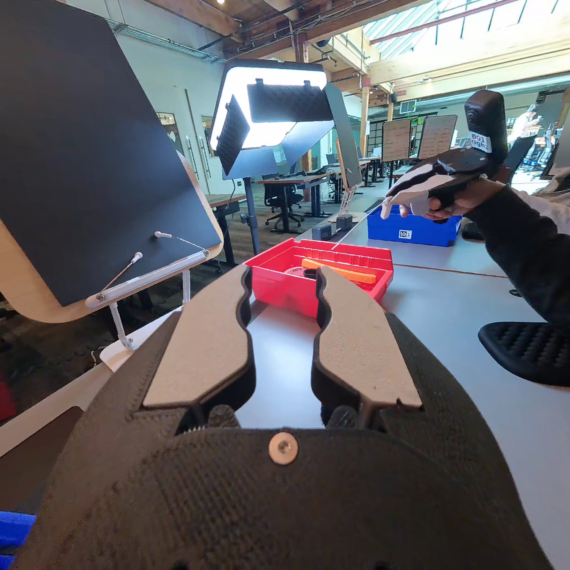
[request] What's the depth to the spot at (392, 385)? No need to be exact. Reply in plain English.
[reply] Around 7 cm.
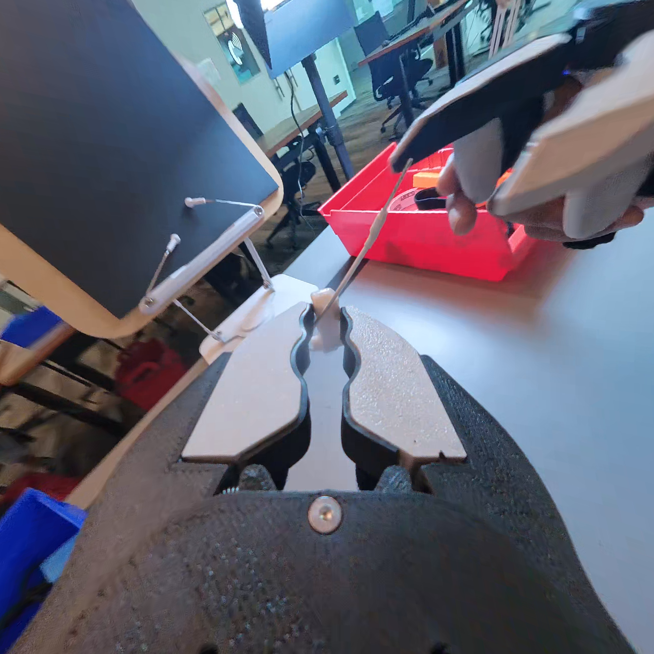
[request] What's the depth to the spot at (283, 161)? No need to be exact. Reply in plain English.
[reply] Around 178 cm.
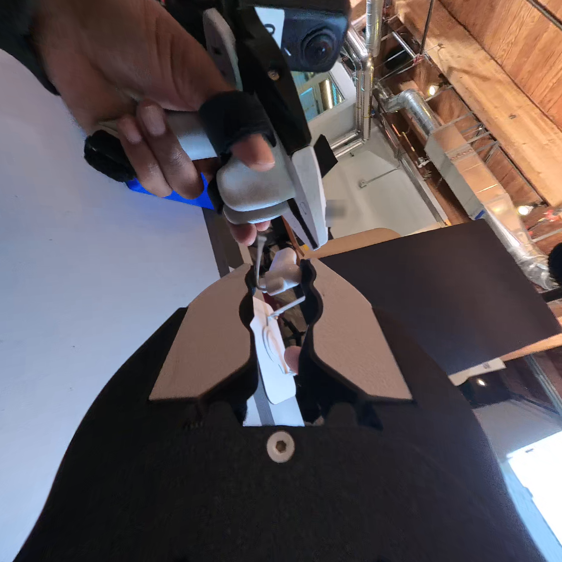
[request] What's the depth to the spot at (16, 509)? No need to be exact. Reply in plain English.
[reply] Around 12 cm.
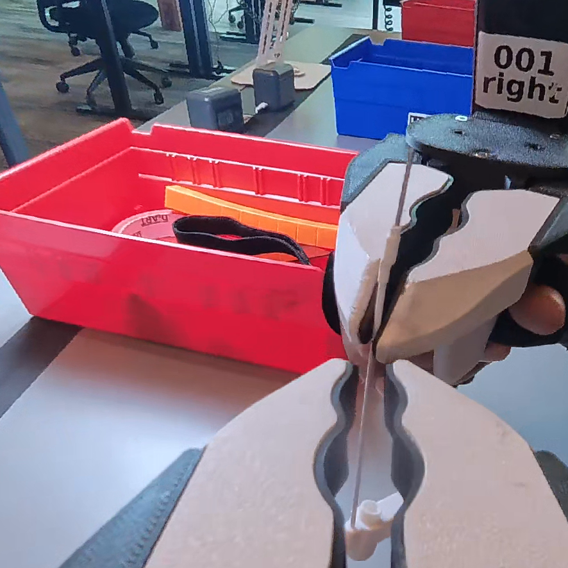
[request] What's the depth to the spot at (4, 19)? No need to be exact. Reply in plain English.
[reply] Around 573 cm.
